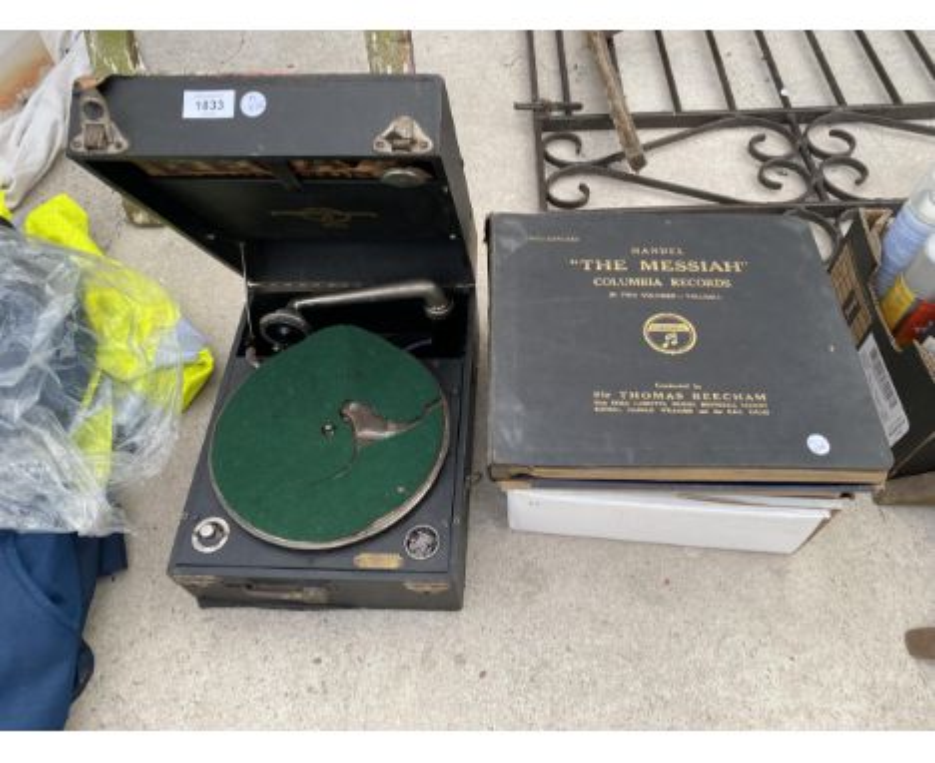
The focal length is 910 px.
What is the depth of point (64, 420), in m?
0.913
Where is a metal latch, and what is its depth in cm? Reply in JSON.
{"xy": [96, 126], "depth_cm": 70.0}
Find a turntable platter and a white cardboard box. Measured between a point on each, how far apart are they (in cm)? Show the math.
Turntable platter: at (330, 440), depth ≈ 85.4 cm
White cardboard box: at (672, 516), depth ≈ 87.2 cm
Difference in the image plane ≈ 33.4 cm
Depth difference = 87.2 − 85.4 = 1.8 cm
Straight-line distance = √(difference in the image plane² + depth difference²) = √(33.4² + 1.8²) = 33.4 cm
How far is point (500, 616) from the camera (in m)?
0.918
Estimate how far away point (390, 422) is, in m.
0.870
